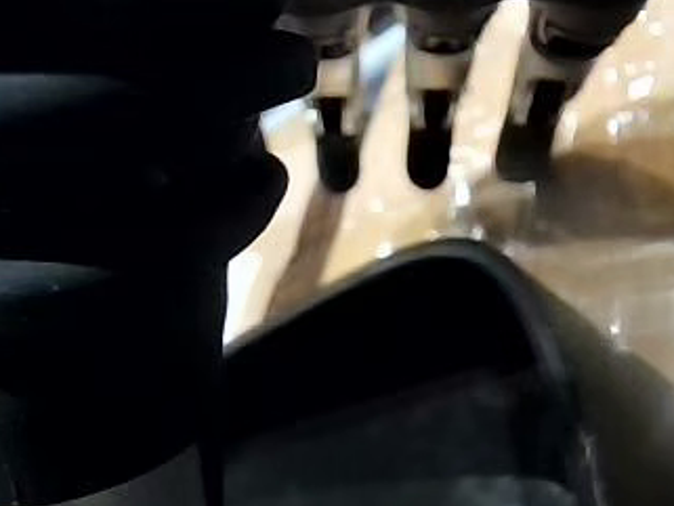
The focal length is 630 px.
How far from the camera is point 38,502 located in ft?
0.200

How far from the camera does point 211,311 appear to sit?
2.51 inches

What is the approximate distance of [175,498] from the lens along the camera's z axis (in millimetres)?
68

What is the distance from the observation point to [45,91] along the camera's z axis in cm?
4.7

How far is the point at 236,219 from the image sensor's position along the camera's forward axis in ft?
0.198

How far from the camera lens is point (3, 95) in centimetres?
4.6
